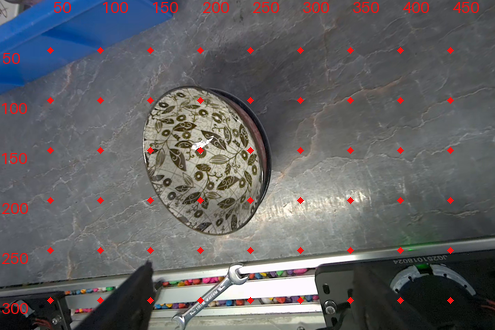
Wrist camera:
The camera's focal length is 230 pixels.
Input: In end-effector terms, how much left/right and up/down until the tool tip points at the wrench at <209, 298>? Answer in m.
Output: left by 0.05 m, then down by 0.20 m
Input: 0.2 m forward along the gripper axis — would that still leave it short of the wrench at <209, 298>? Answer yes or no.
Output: no
